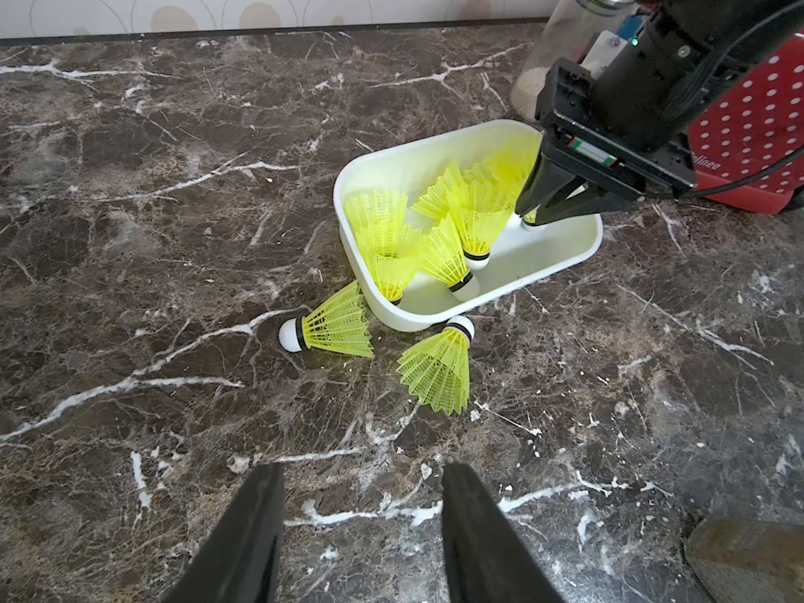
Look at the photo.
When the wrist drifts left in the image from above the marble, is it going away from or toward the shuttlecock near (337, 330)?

Away from

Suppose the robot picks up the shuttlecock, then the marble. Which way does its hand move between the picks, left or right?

Left

